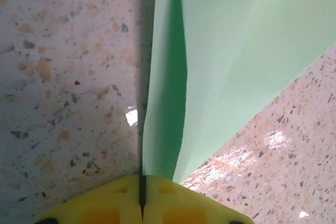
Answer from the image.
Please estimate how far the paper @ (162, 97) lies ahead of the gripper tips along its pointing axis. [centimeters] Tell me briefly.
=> Around 1.0cm forward.
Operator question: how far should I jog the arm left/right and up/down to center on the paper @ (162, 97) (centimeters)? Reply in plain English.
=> Needs 0.6cm to the right and 3.1cm up to point at the paper @ (162, 97).
